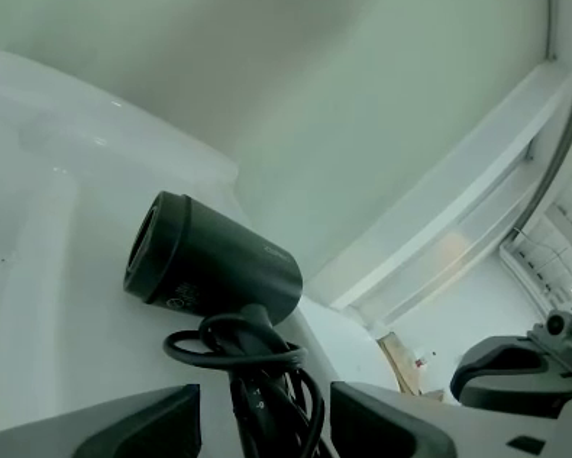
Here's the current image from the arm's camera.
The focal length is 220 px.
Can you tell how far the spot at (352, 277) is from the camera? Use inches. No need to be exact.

39

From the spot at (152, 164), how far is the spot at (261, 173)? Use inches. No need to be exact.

13

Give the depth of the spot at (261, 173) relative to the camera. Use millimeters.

582

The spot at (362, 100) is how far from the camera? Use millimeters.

558

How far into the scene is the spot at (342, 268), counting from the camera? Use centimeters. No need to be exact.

103

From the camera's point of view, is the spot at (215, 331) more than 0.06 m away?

Yes.

